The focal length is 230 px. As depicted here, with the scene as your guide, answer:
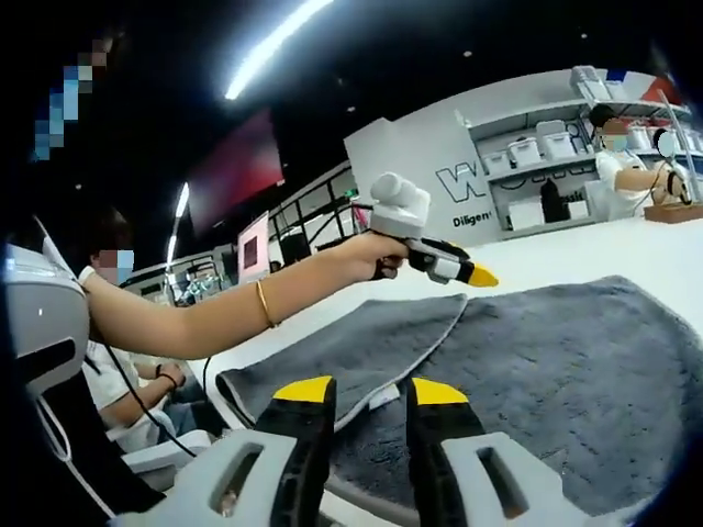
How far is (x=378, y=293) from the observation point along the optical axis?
2.165ft

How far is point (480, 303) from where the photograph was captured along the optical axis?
0.318 meters

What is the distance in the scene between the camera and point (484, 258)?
2.316ft

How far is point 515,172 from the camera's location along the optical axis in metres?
1.647

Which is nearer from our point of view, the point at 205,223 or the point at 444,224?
the point at 205,223

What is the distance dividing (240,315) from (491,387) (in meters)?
0.276

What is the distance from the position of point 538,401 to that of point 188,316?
378 millimetres

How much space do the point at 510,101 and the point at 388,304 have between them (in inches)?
125.86

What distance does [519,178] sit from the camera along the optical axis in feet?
7.028

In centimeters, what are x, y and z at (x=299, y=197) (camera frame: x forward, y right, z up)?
(480.2, -143.5, 171.7)

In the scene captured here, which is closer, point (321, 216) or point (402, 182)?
point (402, 182)

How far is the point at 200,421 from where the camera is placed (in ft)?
1.329

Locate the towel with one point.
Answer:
[571,363]

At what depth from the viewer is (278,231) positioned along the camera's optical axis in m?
5.363

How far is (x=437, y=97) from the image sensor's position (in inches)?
91.73

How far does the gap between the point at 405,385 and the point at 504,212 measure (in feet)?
8.989

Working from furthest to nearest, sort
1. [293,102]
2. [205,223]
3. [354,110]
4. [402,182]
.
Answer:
[354,110] > [293,102] > [205,223] > [402,182]

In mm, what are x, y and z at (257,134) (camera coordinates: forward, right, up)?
(694, -404, 532)
